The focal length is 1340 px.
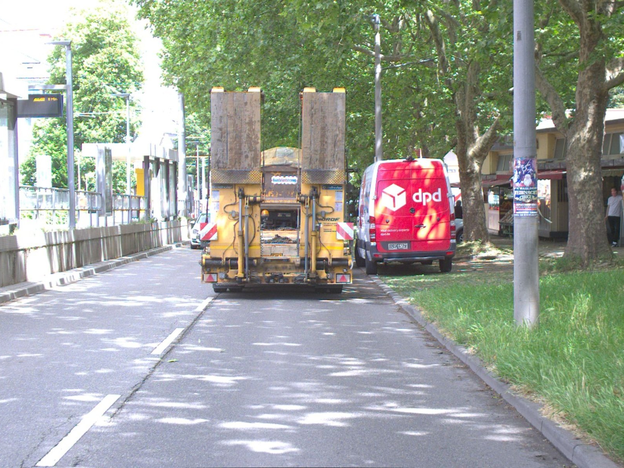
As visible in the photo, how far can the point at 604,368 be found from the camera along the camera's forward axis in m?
10.1

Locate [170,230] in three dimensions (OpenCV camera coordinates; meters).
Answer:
(-5.12, -0.14, 48.16)

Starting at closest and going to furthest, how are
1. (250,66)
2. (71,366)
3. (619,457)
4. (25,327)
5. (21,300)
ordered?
(619,457), (71,366), (25,327), (21,300), (250,66)

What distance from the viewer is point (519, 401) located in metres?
10.3

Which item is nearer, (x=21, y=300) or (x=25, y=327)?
(x=25, y=327)

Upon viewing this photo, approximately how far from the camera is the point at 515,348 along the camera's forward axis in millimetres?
11854

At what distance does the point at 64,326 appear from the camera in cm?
1705

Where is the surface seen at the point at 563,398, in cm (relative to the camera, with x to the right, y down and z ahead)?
(170, 110, 904)

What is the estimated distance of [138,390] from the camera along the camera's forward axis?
37.1ft

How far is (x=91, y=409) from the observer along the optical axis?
405 inches

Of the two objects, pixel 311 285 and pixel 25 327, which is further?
pixel 311 285

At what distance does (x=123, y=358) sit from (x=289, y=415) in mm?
4034

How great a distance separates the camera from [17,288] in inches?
879

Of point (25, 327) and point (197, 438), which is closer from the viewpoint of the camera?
point (197, 438)

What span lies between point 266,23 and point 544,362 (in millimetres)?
23851

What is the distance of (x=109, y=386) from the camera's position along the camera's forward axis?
37.9 feet

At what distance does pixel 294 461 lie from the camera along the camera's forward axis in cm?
823

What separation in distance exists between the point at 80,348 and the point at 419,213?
15955mm

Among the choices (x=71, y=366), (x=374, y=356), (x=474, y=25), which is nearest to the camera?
(x=71, y=366)

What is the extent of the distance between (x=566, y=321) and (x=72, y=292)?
11.8 meters

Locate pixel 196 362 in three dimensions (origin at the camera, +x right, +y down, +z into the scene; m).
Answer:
(-1.16, 1.29, 13.45)

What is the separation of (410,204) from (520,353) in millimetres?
18127

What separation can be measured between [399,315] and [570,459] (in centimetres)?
1127
